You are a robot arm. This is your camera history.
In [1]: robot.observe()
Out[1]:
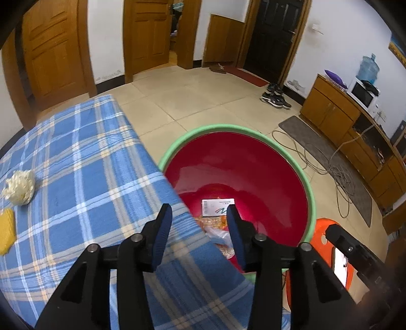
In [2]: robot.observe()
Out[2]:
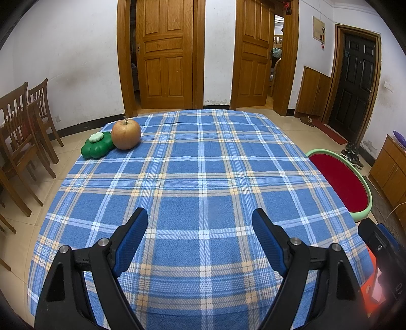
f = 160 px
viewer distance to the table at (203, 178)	25cm
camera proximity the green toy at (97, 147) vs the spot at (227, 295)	the spot at (227, 295)
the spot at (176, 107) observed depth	206cm
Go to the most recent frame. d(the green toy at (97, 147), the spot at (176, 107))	195cm
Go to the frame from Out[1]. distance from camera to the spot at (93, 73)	109cm
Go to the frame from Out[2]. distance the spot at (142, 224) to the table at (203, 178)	16cm
